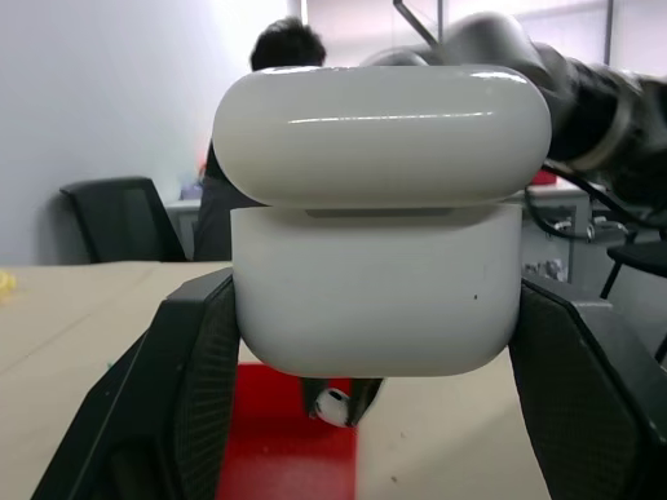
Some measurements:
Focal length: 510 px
| farther one between the surface at <634, 85> and the surface at <177, 372> | The surface at <634, 85> |
| Distance (the surface at <246, 315>, the surface at <316, 105>) | 1.5 inches |
| depth at the surface at <562, 346> | 2.9 inches |
| the surface at <354, 123> range from camera | 2.9 inches |
| the surface at <316, 105> camera depth | 3.0 inches |
| lens-to-surface at <493, 131> distance | 2.9 inches |
| distance from camera to the surface at <246, 315> | 3.5 inches |
